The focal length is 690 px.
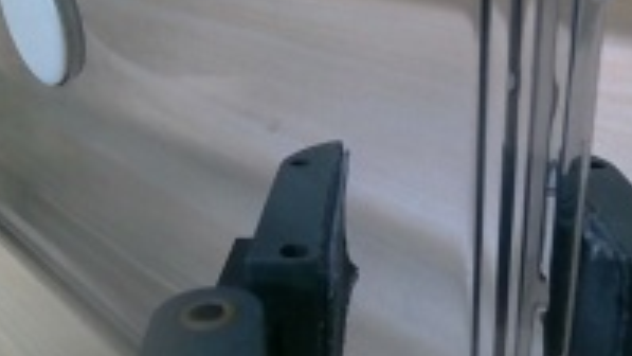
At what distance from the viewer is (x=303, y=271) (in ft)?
0.242

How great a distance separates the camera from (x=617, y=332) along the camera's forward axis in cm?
7.2

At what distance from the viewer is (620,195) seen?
0.265 ft

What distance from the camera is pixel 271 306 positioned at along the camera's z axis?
75 mm

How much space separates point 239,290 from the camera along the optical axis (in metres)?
0.074

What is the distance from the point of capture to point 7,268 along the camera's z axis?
0.312 meters

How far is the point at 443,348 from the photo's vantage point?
0.162 metres

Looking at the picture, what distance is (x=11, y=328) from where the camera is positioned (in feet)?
0.945
